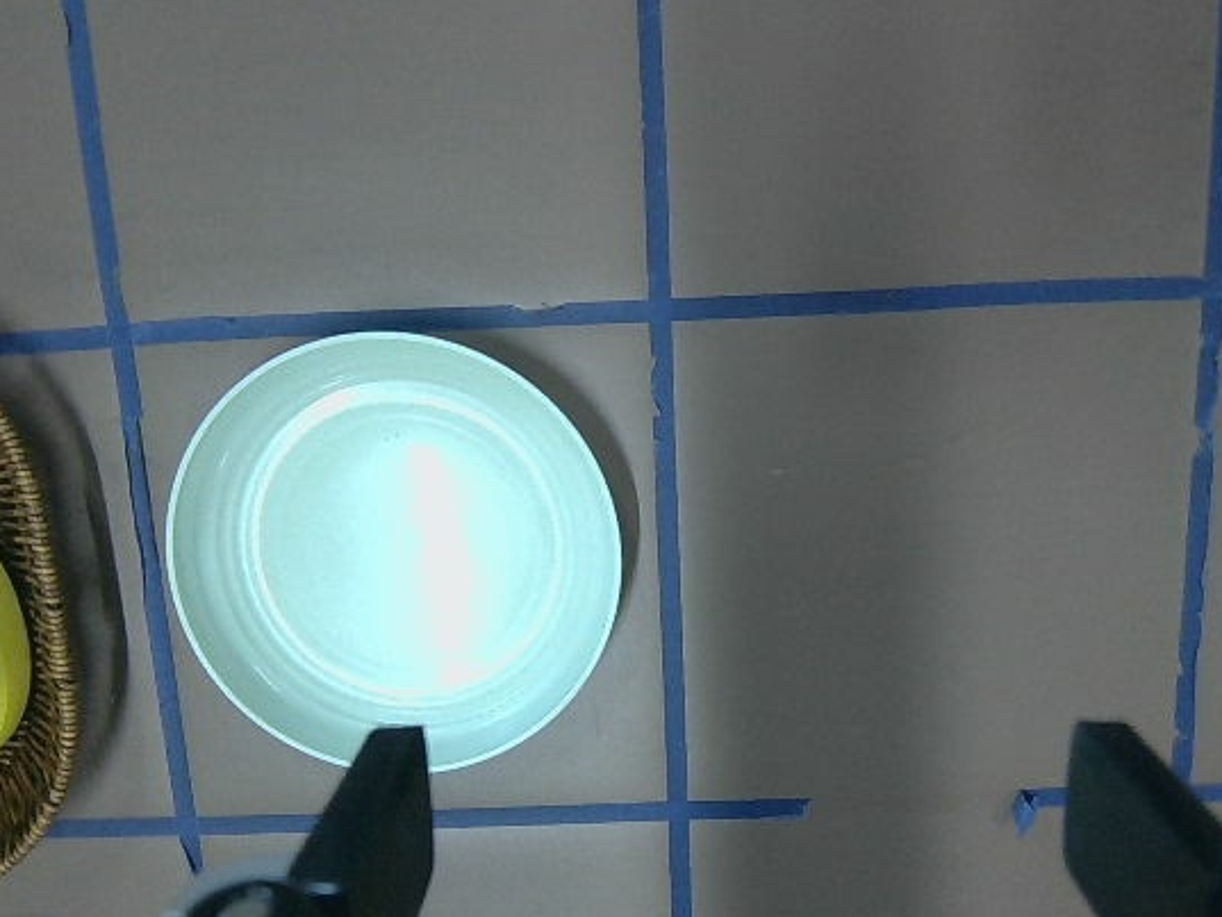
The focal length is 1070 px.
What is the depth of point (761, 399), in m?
0.470
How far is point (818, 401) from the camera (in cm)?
46.9
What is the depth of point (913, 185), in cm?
45.1
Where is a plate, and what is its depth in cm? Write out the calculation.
Location: (394, 535)
Edges: (166, 534), (620, 566)
Size in pixels = √((620 − 166)² + (566 − 534)²) = 455 px
Actual size ≈ 19.8 cm
Depth = focal length × actual size / size in pixels = 1070 × 19.8 / 455 = 46.6 cm
